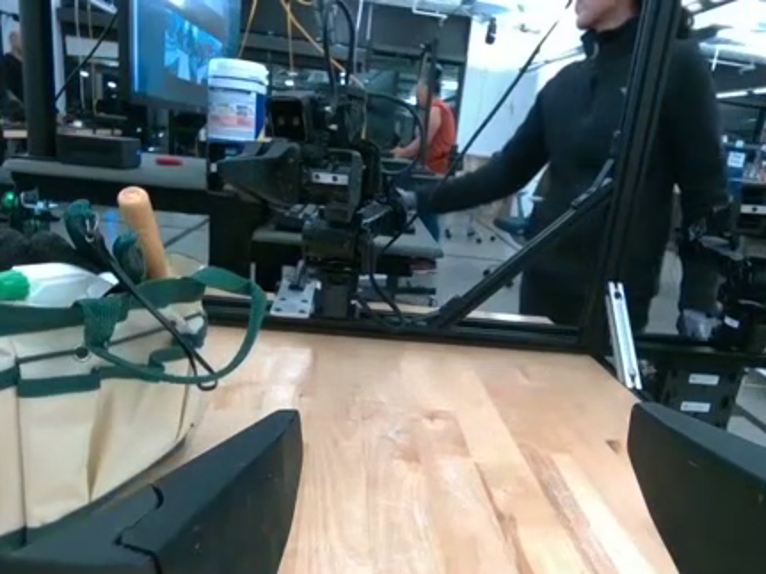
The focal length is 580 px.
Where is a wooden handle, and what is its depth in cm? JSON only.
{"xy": [137, 210], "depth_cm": 32.3}
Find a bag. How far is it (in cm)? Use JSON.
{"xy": [18, 406], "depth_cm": 29.1}
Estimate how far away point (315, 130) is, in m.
0.588
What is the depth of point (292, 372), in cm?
61.5
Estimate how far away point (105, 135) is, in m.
1.020
